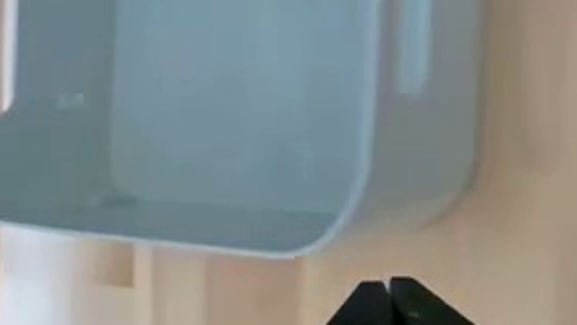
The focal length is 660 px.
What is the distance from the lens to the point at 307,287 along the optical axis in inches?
9.76

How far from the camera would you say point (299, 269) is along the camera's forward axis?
0.824 ft

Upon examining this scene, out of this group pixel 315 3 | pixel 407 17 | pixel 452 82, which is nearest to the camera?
pixel 407 17

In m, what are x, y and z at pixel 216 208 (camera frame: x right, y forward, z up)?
(-0.030, 0.273, -0.019)

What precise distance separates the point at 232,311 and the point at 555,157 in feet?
0.47

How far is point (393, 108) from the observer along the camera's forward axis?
0.504 feet

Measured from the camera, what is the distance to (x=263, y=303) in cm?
26.0

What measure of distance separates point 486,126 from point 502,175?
1.7cm

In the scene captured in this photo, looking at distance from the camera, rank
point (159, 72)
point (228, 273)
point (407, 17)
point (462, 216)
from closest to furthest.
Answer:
point (407, 17) → point (462, 216) → point (228, 273) → point (159, 72)

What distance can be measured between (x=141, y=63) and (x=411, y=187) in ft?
0.58

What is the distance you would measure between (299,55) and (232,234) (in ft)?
0.26

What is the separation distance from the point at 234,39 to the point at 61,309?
0.553ft

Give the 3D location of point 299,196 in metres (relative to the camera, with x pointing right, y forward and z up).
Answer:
(0.004, 0.251, -0.013)

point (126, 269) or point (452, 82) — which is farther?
point (126, 269)

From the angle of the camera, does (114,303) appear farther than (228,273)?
Yes

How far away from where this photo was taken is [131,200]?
0.30m

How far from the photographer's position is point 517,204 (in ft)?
0.67

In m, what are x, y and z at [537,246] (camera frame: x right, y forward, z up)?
(0.077, 0.199, -0.026)

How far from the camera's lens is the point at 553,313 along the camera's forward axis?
0.637 feet

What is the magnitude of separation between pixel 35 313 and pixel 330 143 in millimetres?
202

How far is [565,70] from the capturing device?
0.650ft

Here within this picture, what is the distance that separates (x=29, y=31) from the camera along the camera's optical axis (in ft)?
0.94

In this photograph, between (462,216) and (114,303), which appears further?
(114,303)
